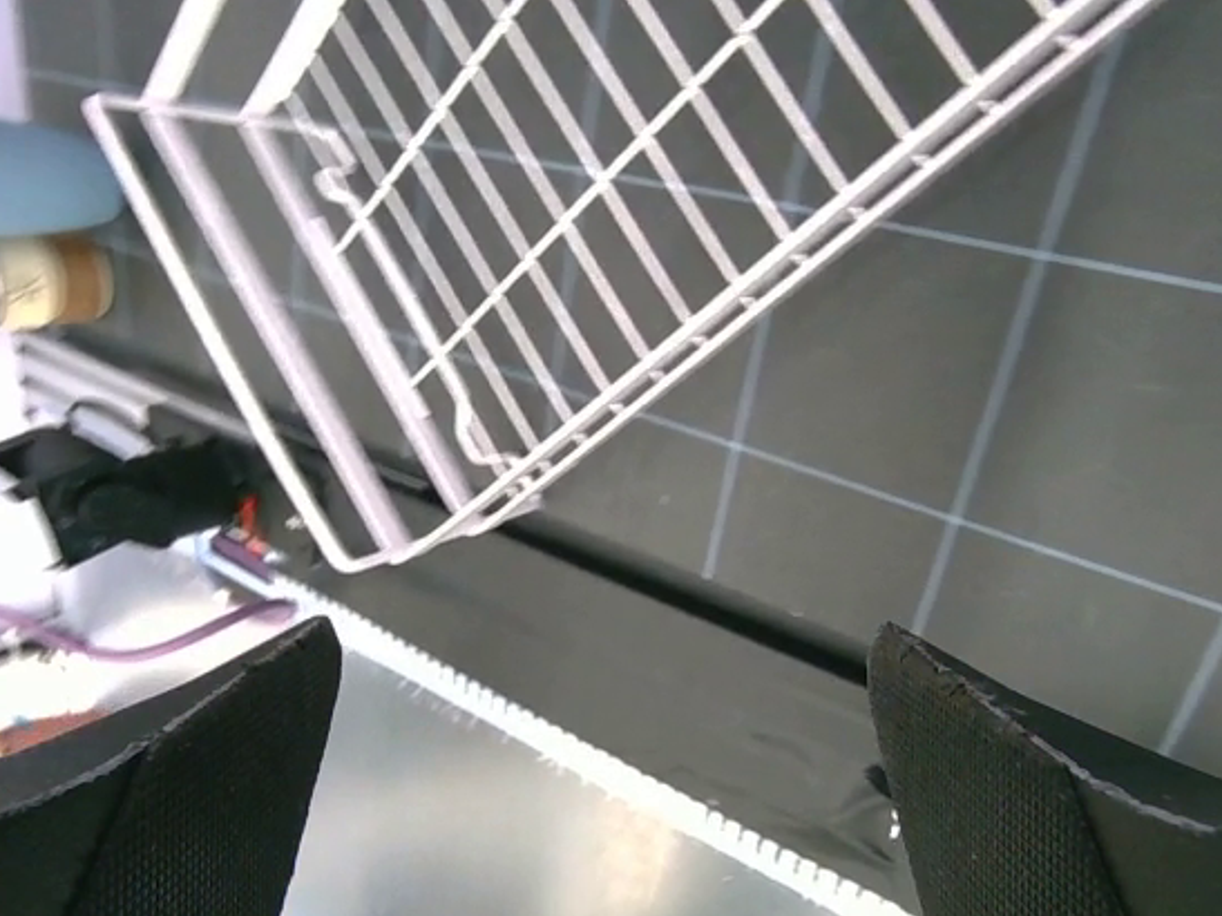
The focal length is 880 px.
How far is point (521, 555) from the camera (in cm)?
50.4
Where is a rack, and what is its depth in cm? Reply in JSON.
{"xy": [447, 255], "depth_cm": 47.9}
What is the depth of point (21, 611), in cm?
84.6
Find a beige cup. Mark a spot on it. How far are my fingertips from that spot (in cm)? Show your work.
Where the fingertips would meet: at (601, 634), depth ≈ 14.9 cm
Beige cup: at (25, 282), depth ≈ 62.1 cm
Forward = object depth - fingertip depth = 62.1 - 14.9 = 47.2 cm
Right of the fingertips ≈ -42.2 cm
Down from the fingertips ≈ -19.5 cm
Total distance = √(forward² + right² + down²) = √(47.2² + (-42.2)² + (-19.5)²) = 66.2 cm
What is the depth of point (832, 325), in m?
0.375
